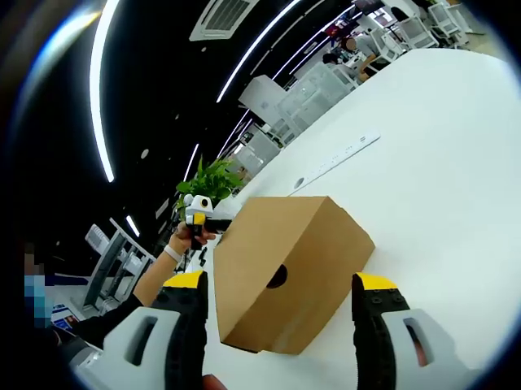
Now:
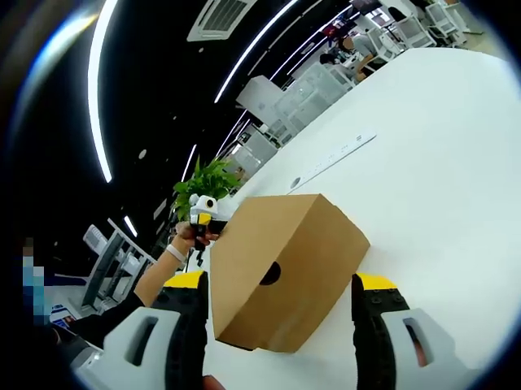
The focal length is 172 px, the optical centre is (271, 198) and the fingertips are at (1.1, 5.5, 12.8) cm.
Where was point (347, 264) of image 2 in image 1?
[352, 266]
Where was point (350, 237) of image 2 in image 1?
[355, 239]
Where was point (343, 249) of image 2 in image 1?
[348, 251]
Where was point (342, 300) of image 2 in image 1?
[345, 301]
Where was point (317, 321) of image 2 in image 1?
[321, 323]
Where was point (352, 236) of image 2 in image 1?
[357, 238]
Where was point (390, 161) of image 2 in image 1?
[395, 162]
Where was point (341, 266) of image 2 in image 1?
[346, 268]
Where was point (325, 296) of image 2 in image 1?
[329, 297]
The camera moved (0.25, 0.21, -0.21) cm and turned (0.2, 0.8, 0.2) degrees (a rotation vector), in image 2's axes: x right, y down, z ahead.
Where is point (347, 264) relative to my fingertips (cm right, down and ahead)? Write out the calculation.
Match in image 1: (352, 266)
Lens distortion: too large to triangulate
Depth by eye ≈ 16.5 cm
Right of the camera ≈ 8.2 cm
Down from the camera ≈ 7.2 cm
From the fingertips = (right, down, depth) - fingertips = (8.2, 7.2, 16.5) - (1.1, 5.5, 12.8) = (7.1, 1.7, 3.7) cm
Between the fingers? no
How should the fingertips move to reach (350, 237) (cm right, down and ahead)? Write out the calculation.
Match in image 1: (355, 239)
Lens distortion: too large to triangulate
Depth by eye ≈ 16.7 cm
Right of the camera ≈ 8.4 cm
Down from the camera ≈ 4.2 cm
From the fingertips = (right, down, depth) - fingertips = (8.4, 4.2, 16.7) - (1.1, 5.5, 12.8) = (7.3, -1.3, 3.9) cm
Between the fingers? no
